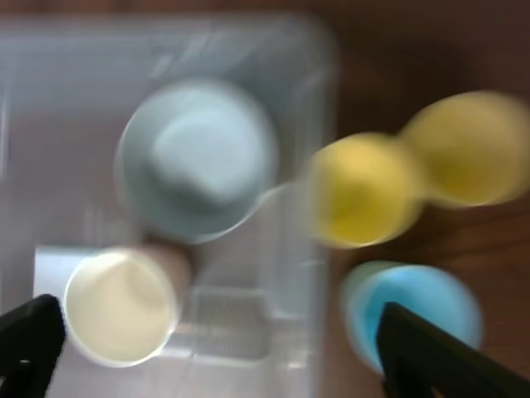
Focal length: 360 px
Tell me how much farther the gripper must advance to line up with the yellow bowl @ (367, 173).
Roughly 18.3 centimeters
What's the sideways correction so the jaws line up with the yellow bowl @ (367, 173)?
Right by 11.4 centimeters
